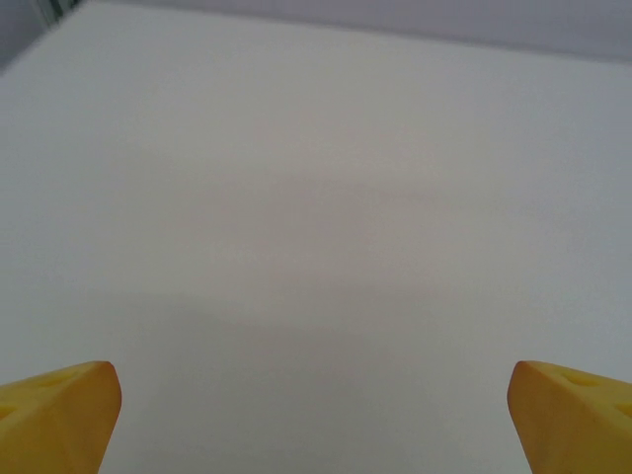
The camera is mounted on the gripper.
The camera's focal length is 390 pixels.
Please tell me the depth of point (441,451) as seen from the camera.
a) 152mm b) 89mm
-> a) 152mm
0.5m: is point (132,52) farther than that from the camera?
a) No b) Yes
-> a) No
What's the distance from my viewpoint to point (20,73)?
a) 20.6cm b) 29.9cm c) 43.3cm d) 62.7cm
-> b) 29.9cm
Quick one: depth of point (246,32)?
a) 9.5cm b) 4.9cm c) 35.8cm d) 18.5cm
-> c) 35.8cm
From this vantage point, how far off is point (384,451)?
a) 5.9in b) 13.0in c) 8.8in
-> a) 5.9in
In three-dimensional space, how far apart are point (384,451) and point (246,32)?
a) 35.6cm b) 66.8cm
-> a) 35.6cm
